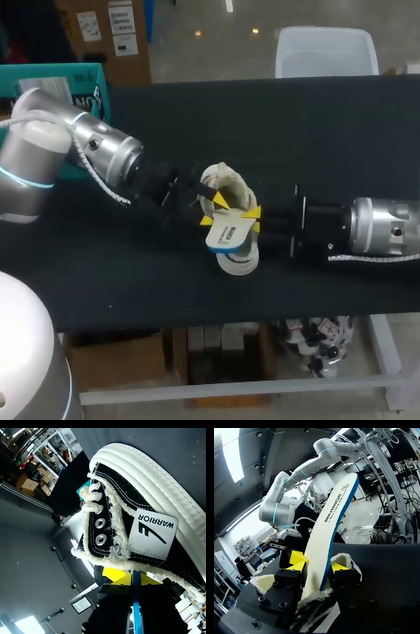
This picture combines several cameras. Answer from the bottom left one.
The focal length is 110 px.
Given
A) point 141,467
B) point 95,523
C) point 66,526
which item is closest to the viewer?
point 141,467

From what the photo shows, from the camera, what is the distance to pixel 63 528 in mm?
3867

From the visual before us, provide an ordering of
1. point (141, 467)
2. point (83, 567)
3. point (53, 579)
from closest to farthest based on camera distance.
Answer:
point (141, 467) < point (53, 579) < point (83, 567)

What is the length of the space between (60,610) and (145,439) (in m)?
2.981

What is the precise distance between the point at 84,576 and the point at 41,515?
7.971 feet

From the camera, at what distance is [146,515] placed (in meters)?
0.087

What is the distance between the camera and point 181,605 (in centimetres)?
218.6

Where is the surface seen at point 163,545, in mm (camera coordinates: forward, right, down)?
(78, 48, 12)

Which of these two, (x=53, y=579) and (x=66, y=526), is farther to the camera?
(x=66, y=526)

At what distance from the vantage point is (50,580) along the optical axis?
8.199ft

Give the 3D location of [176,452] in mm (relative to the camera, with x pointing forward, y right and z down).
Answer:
(48, 45, -55)

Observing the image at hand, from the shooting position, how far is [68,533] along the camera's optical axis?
149.32 inches

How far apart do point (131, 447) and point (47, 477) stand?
2.544 m

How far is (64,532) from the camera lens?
3826 millimetres

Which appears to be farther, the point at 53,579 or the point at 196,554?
the point at 53,579

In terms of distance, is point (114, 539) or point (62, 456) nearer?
point (114, 539)

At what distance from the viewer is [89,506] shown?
0.128 m

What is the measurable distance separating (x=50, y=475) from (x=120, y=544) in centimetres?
254.0

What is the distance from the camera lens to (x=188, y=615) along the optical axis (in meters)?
1.768

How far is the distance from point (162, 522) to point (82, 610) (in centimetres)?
182.9

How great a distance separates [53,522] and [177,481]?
4.277m

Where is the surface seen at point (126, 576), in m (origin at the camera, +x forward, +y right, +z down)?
(0.098, 0.021, 0.044)

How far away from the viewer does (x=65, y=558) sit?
3564mm
